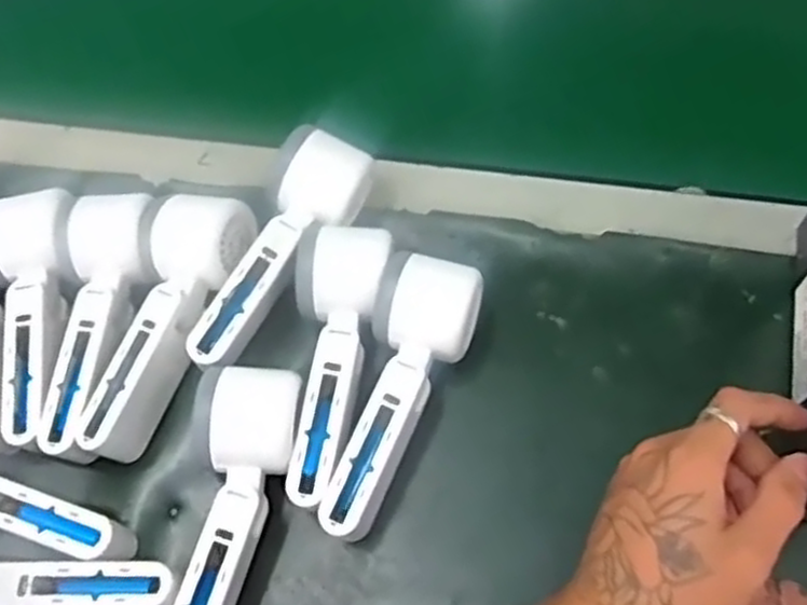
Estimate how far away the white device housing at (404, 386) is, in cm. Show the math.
Edge pixels: (446, 260), (351, 542)
True size ~ 17.1 cm
Size in the image = sqrt((446 - 351)**2 + (542 - 260)**2) = 298 px
Focal length ~ 790 px
Distance = focal length * true size / size in the image = 790 * 17.1 / 298 = 45.3 cm
